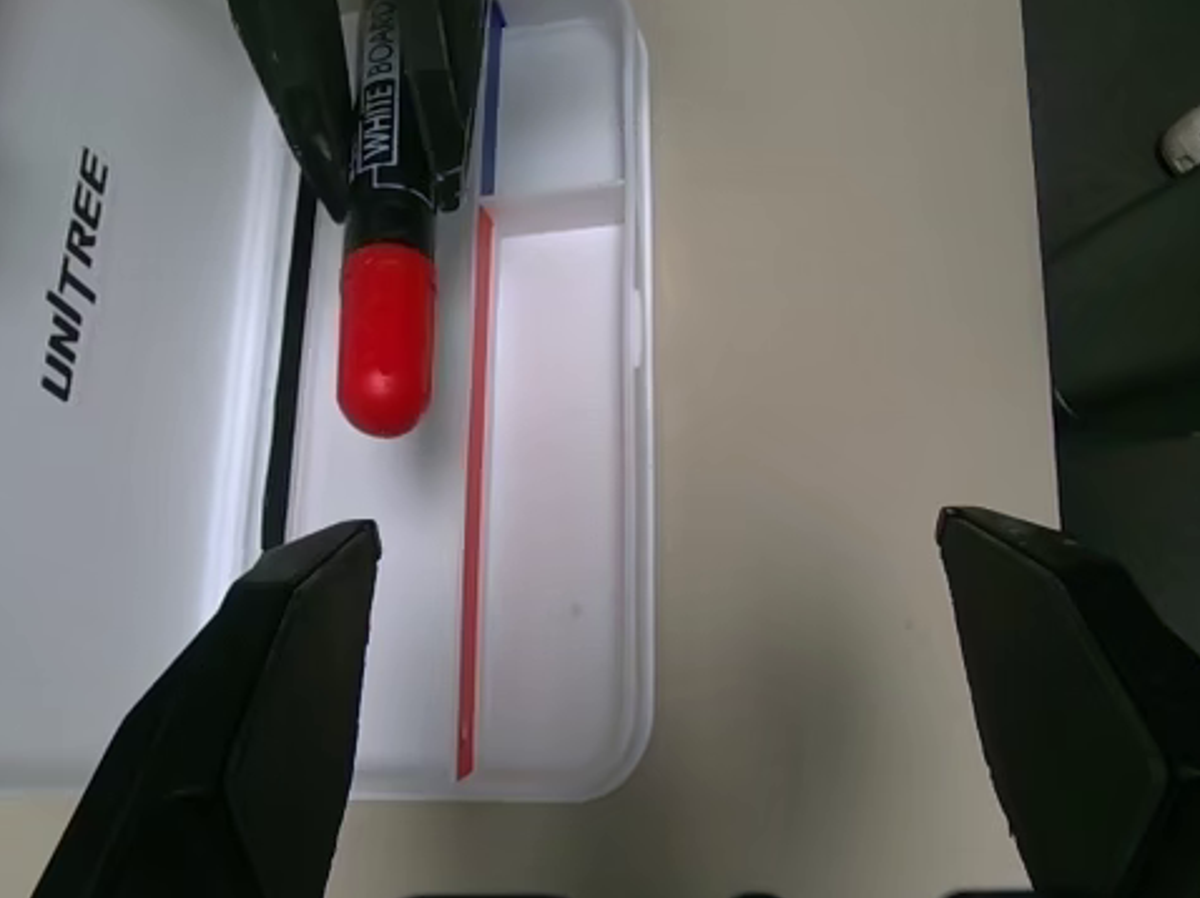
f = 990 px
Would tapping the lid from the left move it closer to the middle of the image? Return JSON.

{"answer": "yes"}

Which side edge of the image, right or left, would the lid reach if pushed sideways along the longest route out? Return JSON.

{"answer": "right"}

